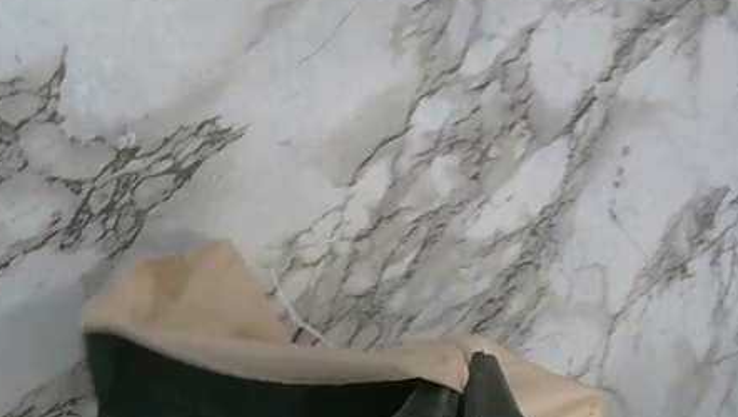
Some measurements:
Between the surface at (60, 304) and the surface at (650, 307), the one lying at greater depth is the surface at (650, 307).
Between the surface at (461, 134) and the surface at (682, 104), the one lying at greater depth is the surface at (682, 104).
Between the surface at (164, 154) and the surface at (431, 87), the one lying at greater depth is the surface at (431, 87).
